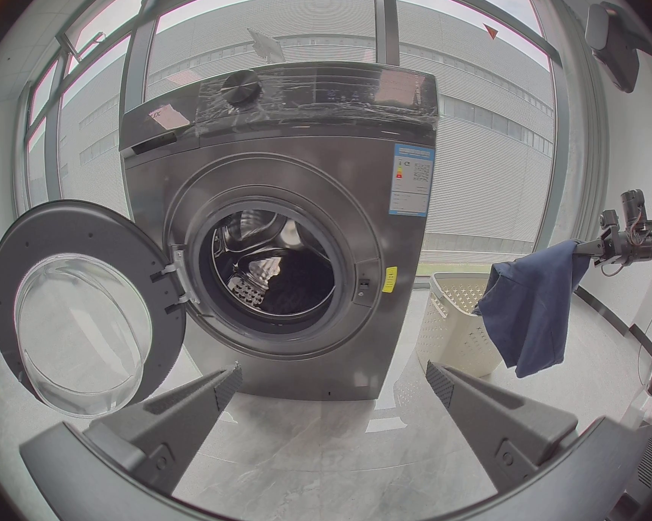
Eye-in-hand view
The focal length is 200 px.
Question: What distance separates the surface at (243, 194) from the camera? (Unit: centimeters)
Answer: 30.4 cm or so.

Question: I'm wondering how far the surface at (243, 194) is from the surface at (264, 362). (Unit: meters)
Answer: About 0.413 m apart.

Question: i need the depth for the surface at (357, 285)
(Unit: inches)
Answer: About 14.4 in from the camera.

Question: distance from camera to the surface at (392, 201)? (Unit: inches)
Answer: Estimated at 11.5 in.

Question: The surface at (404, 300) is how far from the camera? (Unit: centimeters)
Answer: The camera is 36.9 cm from the surface at (404, 300).

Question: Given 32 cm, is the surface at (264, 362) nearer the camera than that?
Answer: No

